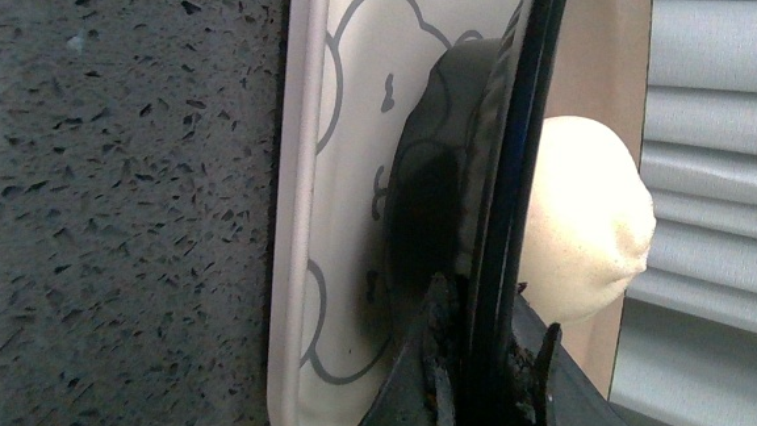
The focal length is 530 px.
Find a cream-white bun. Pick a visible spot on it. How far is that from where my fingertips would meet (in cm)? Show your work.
Where the fingertips would meet: at (455, 291), depth ≈ 10.0 cm
Cream-white bun: at (590, 225), depth ≈ 13.4 cm
Ahead = object depth - fingertip depth = 13.4 - 10.0 = 3.4 cm
Right of the fingertips ≈ 3.7 cm
Down from the fingertips ≈ -0.9 cm
Total distance = √(ahead² + right² + down²) = √(3.4² + 3.7² + (-0.9)²) = 5.1 cm
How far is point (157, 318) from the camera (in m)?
0.098
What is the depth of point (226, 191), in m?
0.107
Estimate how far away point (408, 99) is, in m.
0.152
